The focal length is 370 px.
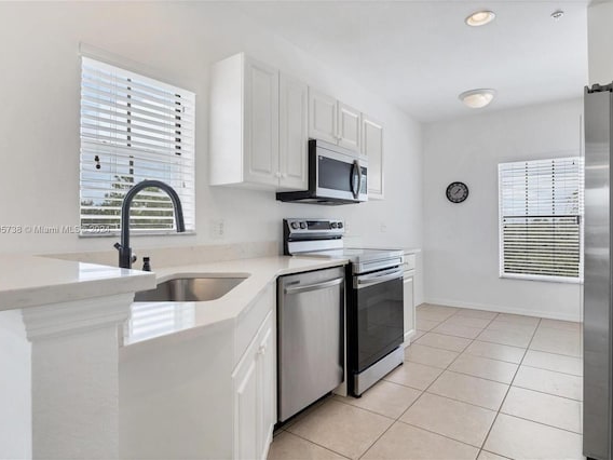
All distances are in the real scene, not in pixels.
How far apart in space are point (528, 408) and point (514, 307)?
8.97 ft

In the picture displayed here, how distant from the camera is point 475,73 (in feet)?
11.7

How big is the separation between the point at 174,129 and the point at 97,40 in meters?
0.55

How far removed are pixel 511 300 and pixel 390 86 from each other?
308cm

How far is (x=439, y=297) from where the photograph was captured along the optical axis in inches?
204

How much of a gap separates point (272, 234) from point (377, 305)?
94 centimetres

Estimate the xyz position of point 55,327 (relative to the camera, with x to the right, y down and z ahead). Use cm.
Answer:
(-36, 14, 54)

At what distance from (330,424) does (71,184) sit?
184 centimetres

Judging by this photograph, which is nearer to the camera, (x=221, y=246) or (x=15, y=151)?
(x=15, y=151)

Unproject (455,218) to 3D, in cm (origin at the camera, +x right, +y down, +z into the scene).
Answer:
(208, -16, 506)

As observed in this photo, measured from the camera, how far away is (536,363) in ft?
9.70

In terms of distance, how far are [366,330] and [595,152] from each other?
5.31ft

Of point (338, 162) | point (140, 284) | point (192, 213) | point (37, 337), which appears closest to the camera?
point (37, 337)

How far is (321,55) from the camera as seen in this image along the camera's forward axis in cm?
324

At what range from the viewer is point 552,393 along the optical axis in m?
2.42

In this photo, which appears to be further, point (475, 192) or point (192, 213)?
point (475, 192)

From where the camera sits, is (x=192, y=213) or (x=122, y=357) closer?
(x=122, y=357)

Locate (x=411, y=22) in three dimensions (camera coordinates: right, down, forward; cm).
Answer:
(77, -152, 267)

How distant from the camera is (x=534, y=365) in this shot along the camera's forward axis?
291 centimetres

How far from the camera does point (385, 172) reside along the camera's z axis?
4337 millimetres

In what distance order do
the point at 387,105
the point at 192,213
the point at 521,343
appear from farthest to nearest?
the point at 387,105 → the point at 521,343 → the point at 192,213

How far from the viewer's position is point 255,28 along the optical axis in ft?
8.83

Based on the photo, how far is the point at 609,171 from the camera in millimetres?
1624
